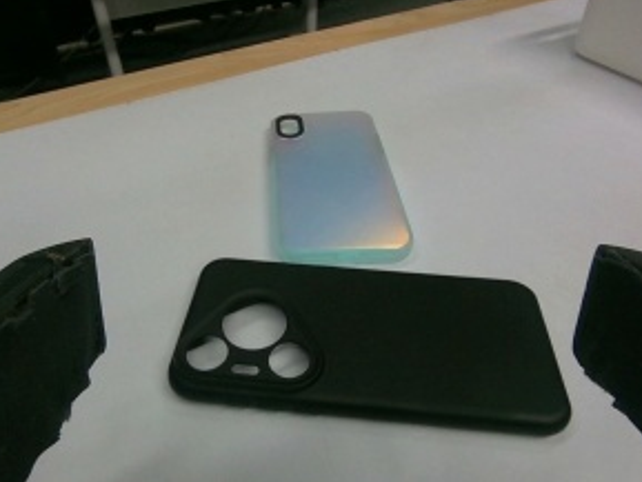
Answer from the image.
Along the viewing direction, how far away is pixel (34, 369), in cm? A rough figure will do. 7 cm
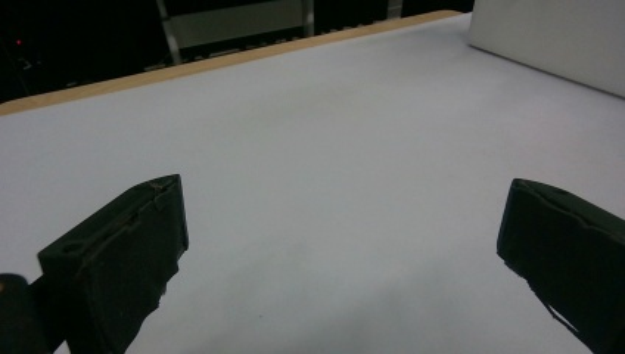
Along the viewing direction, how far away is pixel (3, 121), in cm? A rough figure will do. 31 cm
